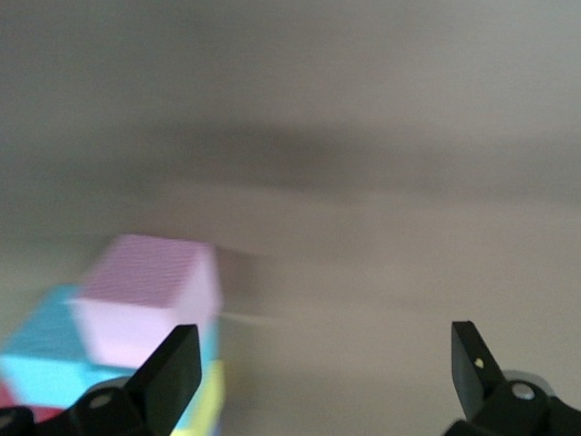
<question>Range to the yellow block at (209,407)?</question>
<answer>I'd say 37.0 cm.</answer>
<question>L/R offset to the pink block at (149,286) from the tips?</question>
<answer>About 11.5 cm to the left, I think.</answer>
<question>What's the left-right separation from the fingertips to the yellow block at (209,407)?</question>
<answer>About 11.5 cm to the left, I think.</answer>
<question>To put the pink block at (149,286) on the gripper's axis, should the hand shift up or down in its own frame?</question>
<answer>It's down.</answer>
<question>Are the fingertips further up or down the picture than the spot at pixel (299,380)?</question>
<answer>The fingertips are further up in the picture.</answer>
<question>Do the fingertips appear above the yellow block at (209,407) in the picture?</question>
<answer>Yes.</answer>
